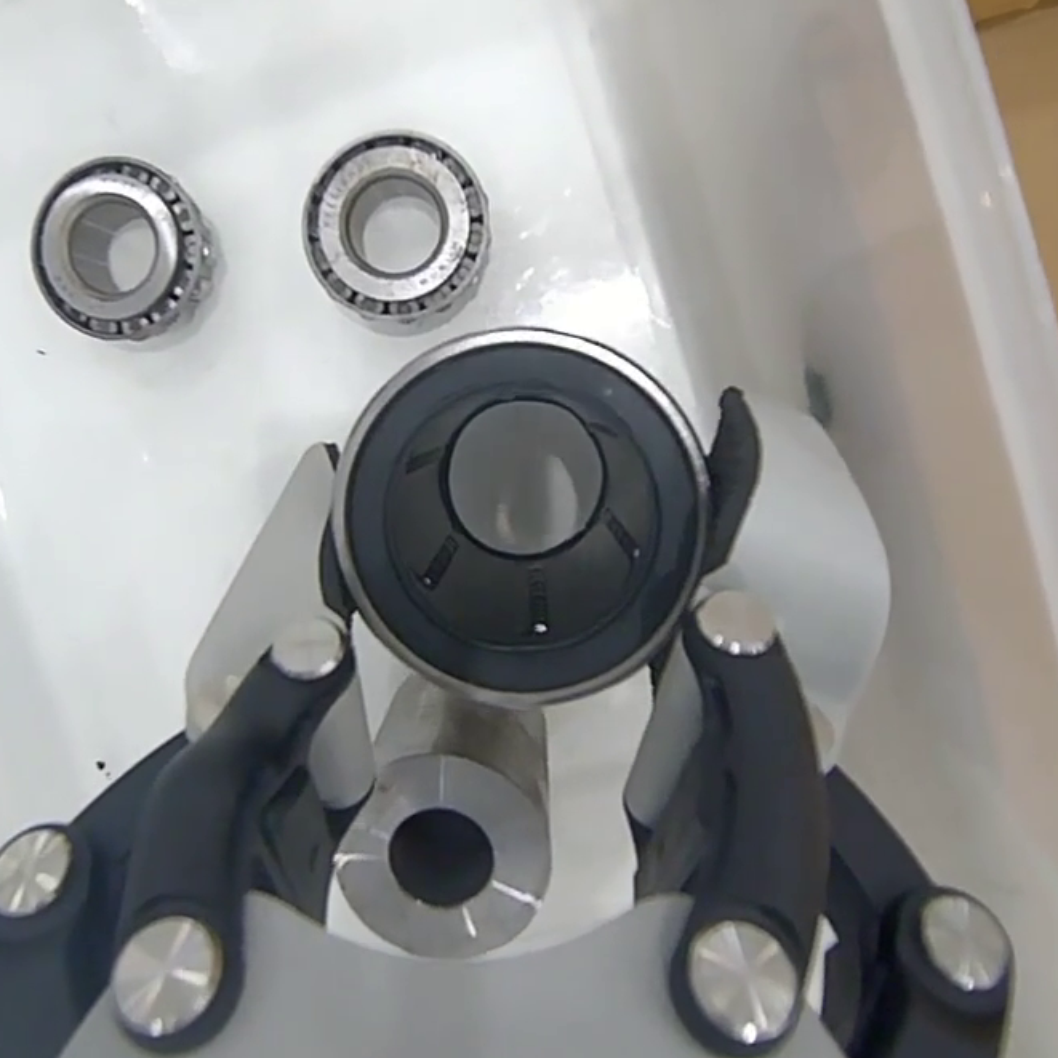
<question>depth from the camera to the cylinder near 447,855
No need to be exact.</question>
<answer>The camera is 5 in from the cylinder near 447,855.</answer>
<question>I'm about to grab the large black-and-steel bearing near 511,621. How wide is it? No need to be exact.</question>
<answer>It's about 2 in across.</answer>
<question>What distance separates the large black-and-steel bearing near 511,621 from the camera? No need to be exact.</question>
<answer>Maybe 4 in.</answer>
